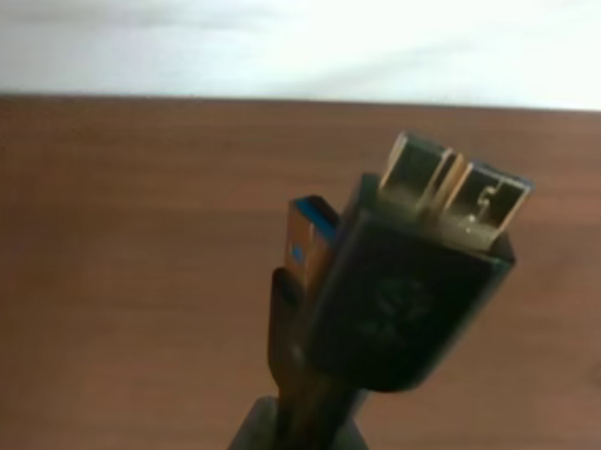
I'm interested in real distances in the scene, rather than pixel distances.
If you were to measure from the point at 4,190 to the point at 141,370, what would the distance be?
0.919ft

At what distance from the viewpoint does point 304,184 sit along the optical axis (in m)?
0.622

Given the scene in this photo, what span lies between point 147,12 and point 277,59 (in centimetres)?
14.4

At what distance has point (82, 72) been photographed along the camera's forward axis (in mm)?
647

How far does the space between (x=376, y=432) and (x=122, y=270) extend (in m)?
0.313

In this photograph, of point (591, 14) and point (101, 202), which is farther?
point (101, 202)

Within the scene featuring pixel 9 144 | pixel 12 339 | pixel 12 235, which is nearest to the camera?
pixel 12 339

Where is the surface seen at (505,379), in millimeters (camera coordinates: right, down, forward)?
(200, 151, 522)

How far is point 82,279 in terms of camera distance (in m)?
0.587

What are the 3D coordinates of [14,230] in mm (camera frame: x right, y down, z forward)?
(-323, 7, 615)

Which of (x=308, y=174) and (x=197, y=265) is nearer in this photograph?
(x=197, y=265)

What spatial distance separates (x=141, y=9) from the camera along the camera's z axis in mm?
551

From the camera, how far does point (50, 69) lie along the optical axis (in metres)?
0.648

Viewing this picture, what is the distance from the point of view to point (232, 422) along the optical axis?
51.8 cm

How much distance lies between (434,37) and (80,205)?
0.431 meters

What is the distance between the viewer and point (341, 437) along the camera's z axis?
0.251ft

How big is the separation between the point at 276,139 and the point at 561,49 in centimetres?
32.5

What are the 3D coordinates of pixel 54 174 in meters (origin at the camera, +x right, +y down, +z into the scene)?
(-0.290, -0.060, 0.644)

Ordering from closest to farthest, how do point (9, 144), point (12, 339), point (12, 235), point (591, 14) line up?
point (591, 14)
point (12, 339)
point (12, 235)
point (9, 144)

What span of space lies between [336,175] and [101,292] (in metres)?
0.288

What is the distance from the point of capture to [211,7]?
545 mm

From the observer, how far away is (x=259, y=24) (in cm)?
56.2

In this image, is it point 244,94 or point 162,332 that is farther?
point 244,94
